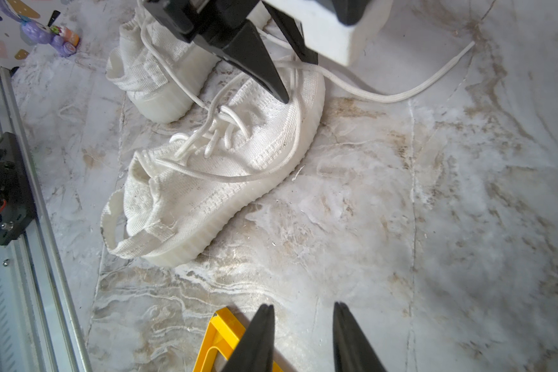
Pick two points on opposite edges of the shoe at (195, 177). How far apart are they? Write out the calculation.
Actual size ≈ 22.1 cm
Edges: (111, 253), (315, 72)
Apparent size = sqrt((315 - 111)^2 + (253 - 72)^2) = 273 px
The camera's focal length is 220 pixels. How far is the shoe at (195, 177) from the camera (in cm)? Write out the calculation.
Depth = focal length * actual size / apparent size = 220 * 22.1 / 273 = 17.8 cm
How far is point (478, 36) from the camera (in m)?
0.18
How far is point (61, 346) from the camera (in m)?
0.26
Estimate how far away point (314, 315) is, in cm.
18.1
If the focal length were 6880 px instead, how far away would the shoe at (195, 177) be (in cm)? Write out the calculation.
Depth = focal length * actual size / apparent size = 6880 * 22.1 / 273 = 557.0 cm
